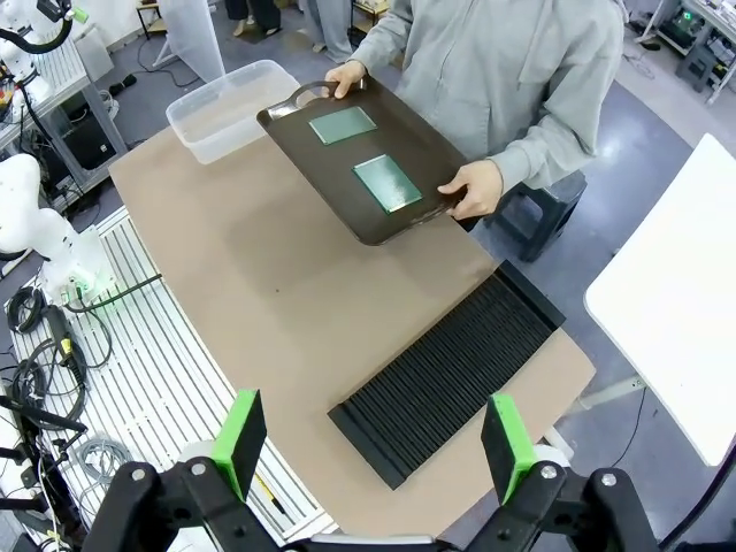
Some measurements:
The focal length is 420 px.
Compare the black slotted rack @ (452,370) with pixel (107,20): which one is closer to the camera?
The black slotted rack @ (452,370).

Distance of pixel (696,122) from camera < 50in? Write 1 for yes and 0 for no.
0

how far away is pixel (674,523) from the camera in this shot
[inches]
53.1in.

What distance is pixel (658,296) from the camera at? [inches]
33.6in.

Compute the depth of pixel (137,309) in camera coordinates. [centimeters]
93.6cm.

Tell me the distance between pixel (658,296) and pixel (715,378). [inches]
11.1in.

